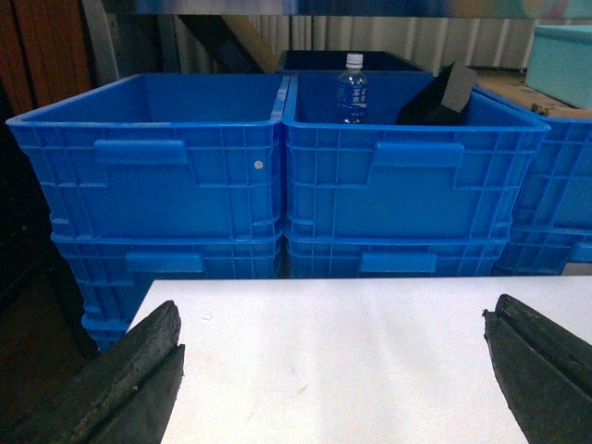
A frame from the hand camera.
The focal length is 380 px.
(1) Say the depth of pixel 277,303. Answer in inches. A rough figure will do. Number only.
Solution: 19
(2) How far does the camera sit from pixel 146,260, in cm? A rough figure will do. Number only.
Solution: 50
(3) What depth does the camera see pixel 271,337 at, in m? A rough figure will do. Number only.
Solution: 0.43
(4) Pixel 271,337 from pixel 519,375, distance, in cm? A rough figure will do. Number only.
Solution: 36
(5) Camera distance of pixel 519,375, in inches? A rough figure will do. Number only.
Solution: 3
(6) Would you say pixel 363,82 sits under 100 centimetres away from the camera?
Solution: yep
